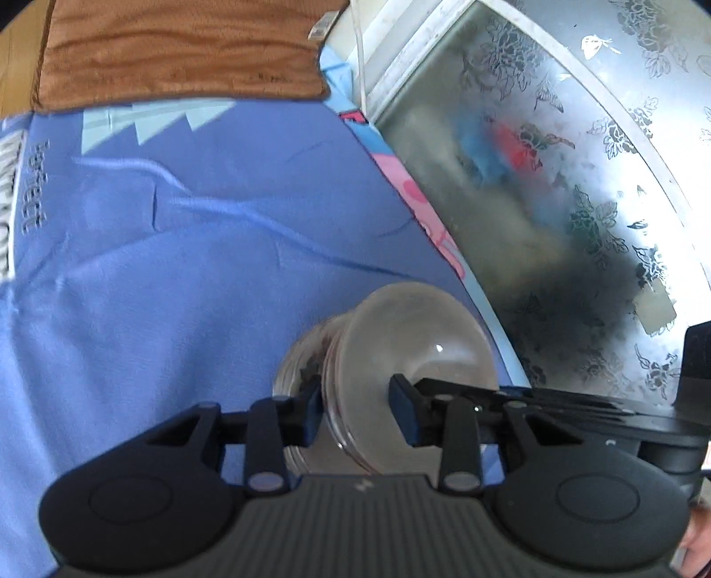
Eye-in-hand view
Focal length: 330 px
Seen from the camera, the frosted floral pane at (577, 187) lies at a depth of 12.9 inches.
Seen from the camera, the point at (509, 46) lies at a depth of 12.1 inches.
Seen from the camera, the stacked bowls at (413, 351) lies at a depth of 6.2 inches.
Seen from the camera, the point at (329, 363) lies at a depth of 5.0 inches.
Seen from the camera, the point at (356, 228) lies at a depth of 10.4 inches.
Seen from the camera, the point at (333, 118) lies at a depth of 13.4 inches.
